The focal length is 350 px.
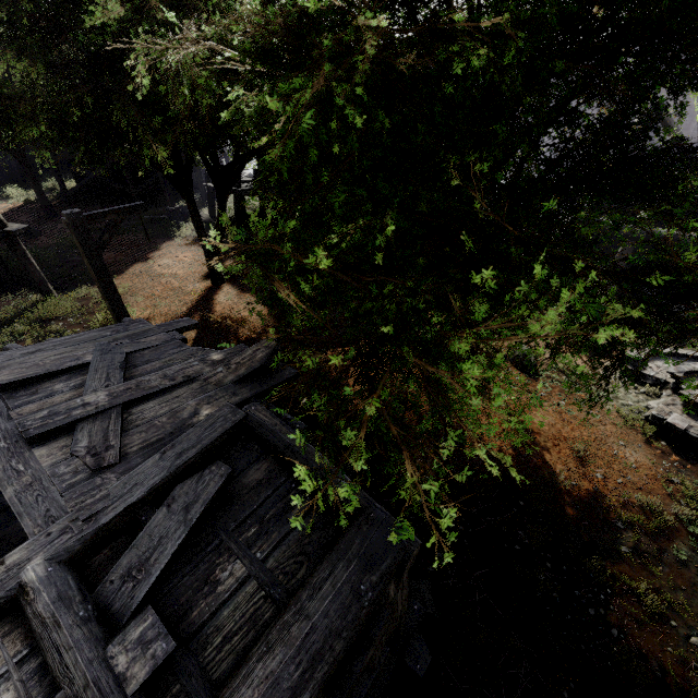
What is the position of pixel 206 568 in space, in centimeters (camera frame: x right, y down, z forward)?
(-129, 199, 316)

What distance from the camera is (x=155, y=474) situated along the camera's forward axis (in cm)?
356

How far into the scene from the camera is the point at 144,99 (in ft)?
28.6

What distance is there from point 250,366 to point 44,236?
2188cm

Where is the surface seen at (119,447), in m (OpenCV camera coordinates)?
(-2.60, 1.12, 3.96)

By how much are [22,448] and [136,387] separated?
135cm

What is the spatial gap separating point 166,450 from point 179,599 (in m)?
1.43

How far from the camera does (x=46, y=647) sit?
2.56m

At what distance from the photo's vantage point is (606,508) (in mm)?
7098

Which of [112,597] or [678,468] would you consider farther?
[678,468]

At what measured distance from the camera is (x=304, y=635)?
2.51m

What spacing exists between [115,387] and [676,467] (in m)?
11.3

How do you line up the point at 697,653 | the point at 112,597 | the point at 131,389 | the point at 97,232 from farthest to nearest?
1. the point at 97,232
2. the point at 697,653
3. the point at 131,389
4. the point at 112,597

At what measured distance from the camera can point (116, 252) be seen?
58.1 ft

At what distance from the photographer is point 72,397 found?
4.83 metres

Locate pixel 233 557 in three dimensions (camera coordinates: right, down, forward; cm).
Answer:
(-107, 194, 325)

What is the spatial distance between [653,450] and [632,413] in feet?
3.78

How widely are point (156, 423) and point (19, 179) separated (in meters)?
35.4

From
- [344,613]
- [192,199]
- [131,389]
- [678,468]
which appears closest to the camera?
[344,613]

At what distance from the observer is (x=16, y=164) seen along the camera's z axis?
2673cm

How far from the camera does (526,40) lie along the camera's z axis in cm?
247

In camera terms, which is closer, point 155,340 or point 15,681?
point 15,681

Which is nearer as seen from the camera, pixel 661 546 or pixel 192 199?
pixel 661 546
